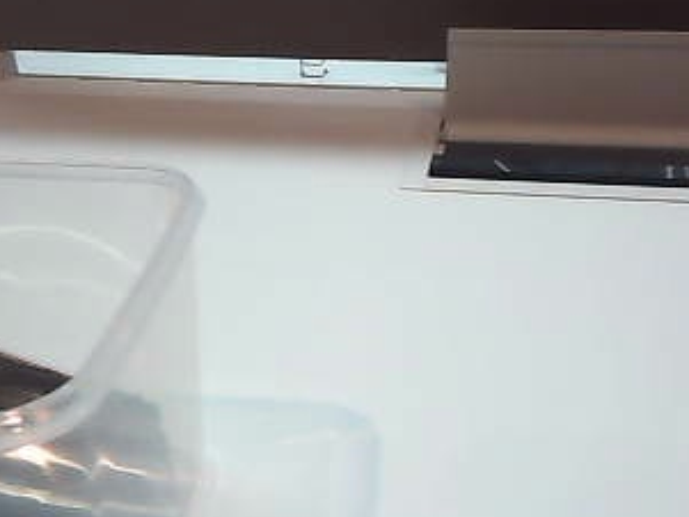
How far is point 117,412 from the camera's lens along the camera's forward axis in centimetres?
25.2

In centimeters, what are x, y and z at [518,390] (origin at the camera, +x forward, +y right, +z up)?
(38.9, 6.5, -4.9)

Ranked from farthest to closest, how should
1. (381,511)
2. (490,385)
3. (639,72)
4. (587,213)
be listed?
1. (639,72)
2. (587,213)
3. (490,385)
4. (381,511)

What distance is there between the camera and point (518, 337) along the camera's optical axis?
0.42 meters

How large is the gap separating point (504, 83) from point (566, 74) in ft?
0.11

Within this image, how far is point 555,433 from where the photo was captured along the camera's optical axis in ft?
1.20

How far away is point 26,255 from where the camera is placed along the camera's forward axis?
1.147 feet

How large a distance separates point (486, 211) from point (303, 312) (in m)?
0.13

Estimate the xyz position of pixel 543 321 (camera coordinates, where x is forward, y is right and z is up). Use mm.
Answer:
(432, 82, -26)

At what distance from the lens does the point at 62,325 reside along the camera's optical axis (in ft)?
1.17

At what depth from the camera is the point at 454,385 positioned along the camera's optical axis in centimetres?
39.3

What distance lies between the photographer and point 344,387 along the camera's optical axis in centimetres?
39.3

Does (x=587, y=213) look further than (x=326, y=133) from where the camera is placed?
No

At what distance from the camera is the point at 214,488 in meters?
0.34

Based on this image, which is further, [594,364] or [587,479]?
[594,364]

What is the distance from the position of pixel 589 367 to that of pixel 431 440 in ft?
0.26

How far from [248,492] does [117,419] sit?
9.6 cm

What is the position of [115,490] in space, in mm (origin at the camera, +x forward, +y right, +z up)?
(270, -60, -61)

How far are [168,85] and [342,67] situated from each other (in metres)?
0.12

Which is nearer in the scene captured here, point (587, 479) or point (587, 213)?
point (587, 479)

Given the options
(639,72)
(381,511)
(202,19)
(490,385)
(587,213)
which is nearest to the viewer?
(381,511)

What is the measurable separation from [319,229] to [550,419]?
177 mm

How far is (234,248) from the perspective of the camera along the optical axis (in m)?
0.49
